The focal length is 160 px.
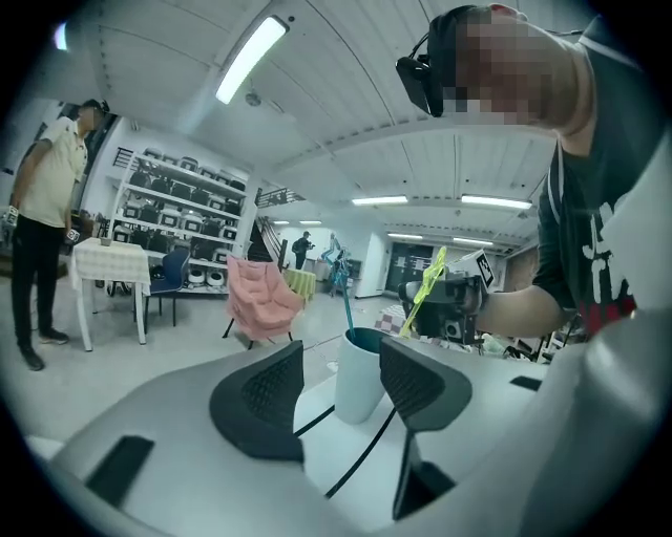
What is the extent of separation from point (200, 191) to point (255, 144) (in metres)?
1.333

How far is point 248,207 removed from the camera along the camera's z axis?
273.1cm

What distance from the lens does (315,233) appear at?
566.9 centimetres

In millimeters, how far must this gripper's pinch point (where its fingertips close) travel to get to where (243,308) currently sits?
1368

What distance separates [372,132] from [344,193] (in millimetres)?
2216

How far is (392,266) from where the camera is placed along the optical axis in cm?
591.8

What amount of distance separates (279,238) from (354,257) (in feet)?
10.523

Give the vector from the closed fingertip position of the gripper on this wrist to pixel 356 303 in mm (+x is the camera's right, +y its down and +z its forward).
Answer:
(557, 1079, 4500)

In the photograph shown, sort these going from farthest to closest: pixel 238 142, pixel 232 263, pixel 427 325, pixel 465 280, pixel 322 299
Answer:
1. pixel 322 299
2. pixel 238 142
3. pixel 232 263
4. pixel 427 325
5. pixel 465 280

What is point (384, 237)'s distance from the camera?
558.9cm

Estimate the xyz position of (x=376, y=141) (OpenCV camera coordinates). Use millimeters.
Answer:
(527, -1693, 1788)

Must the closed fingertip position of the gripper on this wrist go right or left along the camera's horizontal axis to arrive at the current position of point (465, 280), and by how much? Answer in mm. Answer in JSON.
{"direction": "right", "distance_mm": 184}

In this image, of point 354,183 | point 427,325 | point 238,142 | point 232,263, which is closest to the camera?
point 427,325

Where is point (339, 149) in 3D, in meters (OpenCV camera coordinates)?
(0.034, -1.807, 2.133)

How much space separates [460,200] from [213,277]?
5080 millimetres

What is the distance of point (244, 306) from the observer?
3.836 ft

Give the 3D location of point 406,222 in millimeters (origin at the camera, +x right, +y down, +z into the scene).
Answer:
(2371, -1468, 5063)

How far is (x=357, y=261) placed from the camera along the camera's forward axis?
520.8cm

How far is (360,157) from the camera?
96.54 inches

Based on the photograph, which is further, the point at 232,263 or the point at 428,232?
the point at 428,232

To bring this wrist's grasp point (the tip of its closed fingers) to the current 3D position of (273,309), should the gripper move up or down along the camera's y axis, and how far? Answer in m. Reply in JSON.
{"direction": "down", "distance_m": 0.394}

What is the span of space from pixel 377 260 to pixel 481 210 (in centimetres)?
352.0

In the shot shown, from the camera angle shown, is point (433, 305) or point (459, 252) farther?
point (459, 252)

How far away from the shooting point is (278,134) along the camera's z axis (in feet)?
6.867

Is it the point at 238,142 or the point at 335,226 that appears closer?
the point at 238,142

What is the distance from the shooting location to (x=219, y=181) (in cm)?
208.7

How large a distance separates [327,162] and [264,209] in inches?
186.72
